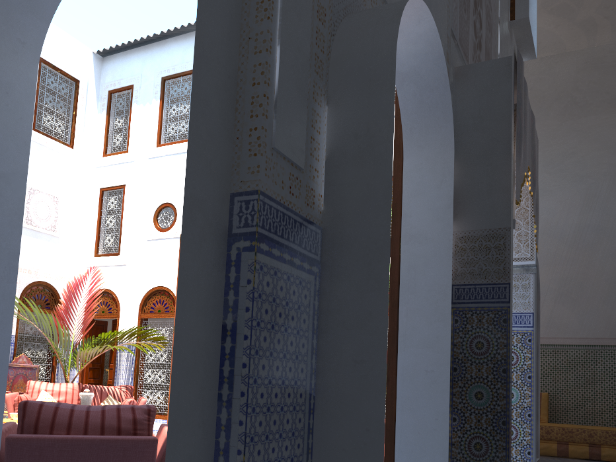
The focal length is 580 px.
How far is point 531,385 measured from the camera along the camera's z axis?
347cm

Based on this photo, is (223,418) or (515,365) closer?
(223,418)

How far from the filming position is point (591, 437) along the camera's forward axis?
613cm

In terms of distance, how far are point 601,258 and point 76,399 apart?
6.40 meters

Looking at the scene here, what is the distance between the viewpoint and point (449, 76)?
2.88 m

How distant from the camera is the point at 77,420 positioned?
2307 millimetres

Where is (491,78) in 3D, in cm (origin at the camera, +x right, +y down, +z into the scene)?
(88, -72, 294)

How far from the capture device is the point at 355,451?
129cm

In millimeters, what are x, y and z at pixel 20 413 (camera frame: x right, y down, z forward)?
(-1186, 745, 2289)

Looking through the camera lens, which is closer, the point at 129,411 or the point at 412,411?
the point at 412,411

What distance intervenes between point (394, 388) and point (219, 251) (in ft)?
4.11

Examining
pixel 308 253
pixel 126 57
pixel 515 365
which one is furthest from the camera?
pixel 126 57

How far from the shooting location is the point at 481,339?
2.63 meters

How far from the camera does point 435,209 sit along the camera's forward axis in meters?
2.04

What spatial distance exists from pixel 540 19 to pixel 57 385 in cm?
704

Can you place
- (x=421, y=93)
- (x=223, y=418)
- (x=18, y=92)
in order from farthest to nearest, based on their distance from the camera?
(x=421, y=93)
(x=18, y=92)
(x=223, y=418)

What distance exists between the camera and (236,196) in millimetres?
1232

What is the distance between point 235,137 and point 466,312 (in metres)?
1.78

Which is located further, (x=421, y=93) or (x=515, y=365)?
(x=515, y=365)

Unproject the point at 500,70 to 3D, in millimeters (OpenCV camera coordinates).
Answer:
(923, -758, 2934)

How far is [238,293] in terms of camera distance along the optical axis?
3.84 ft

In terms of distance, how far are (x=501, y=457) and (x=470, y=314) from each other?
65 centimetres

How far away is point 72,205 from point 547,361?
21.4ft
